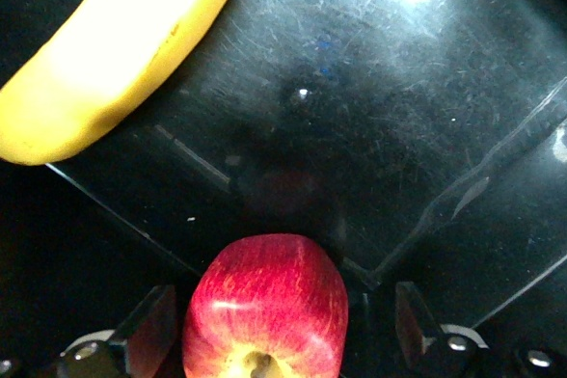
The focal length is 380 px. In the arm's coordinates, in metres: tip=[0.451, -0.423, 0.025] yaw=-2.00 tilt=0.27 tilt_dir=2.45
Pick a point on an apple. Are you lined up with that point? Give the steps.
Apple: pixel (266, 310)
Spot straight below the gripper: (288, 292)
Offset right in the image ~ -0.005 m
Offset up in the image ~ 0.012 m, ignoring height (the point only appears below the landing spot because of the viewpoint)
Image right, in the arm's axes = (cos(yaw), sin(yaw)) = (cos(-2.00), sin(-2.00)) = (-0.416, -0.909)
Image up, in the arm's axes = (-sin(yaw), cos(yaw)) = (0.909, -0.416)
Move = offset right * image right + offset up * image up = -0.005 * (-0.416, -0.909) + 0.012 * (0.909, -0.416) = (0.013, 0.000) m
Goal = tip + move = (0.451, -0.423) + (0.013, 0.000) = (0.464, -0.423) m
Distance to move = sqrt(0.013**2 + 0.000**2) = 0.013 m
Lined up (within 0.02 m)? 0.013 < 0.02, so yes
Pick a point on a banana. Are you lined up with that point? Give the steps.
Banana: pixel (124, 40)
Spot straight below the gripper: (288, 292)
Offset right in the image ~ -0.052 m
Offset up in the image ~ 0.108 m
Image right, in the arm's axes = (cos(yaw), sin(yaw)) = (cos(-2.00), sin(-2.00)) = (-0.416, -0.909)
Image up, in the arm's axes = (-sin(yaw), cos(yaw)) = (0.909, -0.416)
Move = offset right * image right + offset up * image up = -0.052 * (-0.416, -0.909) + 0.108 * (0.909, -0.416) = (0.120, 0.002) m
Goal = tip + move = (0.451, -0.423) + (0.120, 0.002) = (0.571, -0.421) m
Distance to move = sqrt(0.120**2 + 0.002**2) = 0.120 m
Lined up (within 0.02 m)? 0.120 >= 0.02, so no
